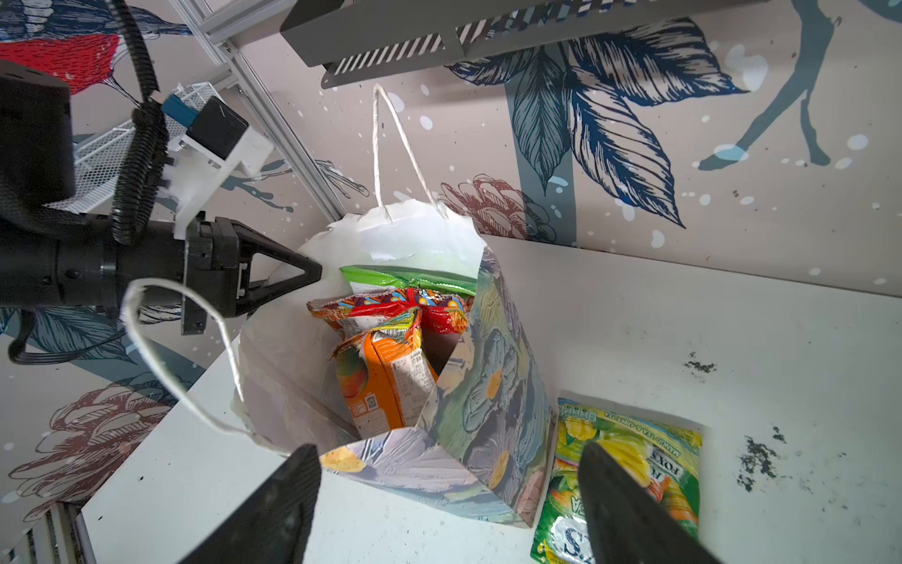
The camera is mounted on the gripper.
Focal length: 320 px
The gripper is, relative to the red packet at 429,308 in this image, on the right.
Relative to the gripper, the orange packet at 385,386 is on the left.
